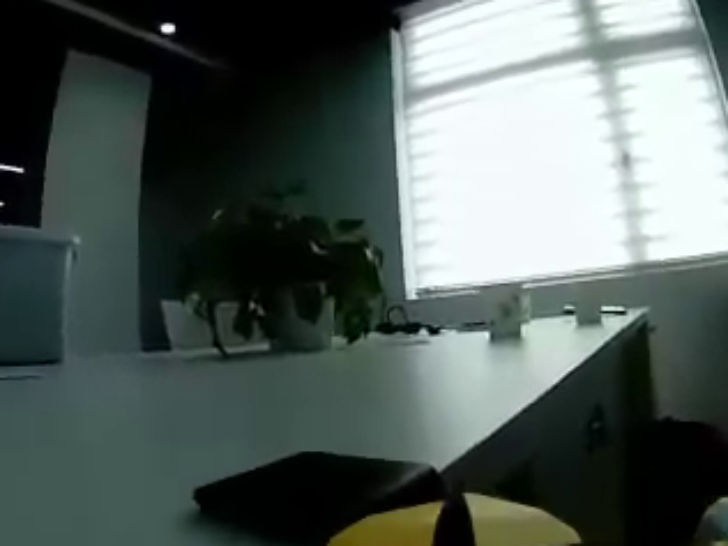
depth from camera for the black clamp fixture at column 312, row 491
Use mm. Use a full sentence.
The black clamp fixture at column 312, row 491 appears at a camera distance of 118 mm.
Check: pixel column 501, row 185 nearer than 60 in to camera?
no
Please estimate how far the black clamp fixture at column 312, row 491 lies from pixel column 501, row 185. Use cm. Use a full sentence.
Measured in 3D, the distance from the black clamp fixture at column 312, row 491 to pixel column 501, row 185 is 240.0 cm.
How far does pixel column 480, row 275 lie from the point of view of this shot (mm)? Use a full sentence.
In this image, the depth of pixel column 480, row 275 is roughly 2388 mm.
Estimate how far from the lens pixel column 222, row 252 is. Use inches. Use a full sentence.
The range from the camera to pixel column 222, row 252 is 35.9 in.
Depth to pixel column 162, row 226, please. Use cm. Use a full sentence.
From the viewpoint of this photo, pixel column 162, row 226 is 336.4 cm away.
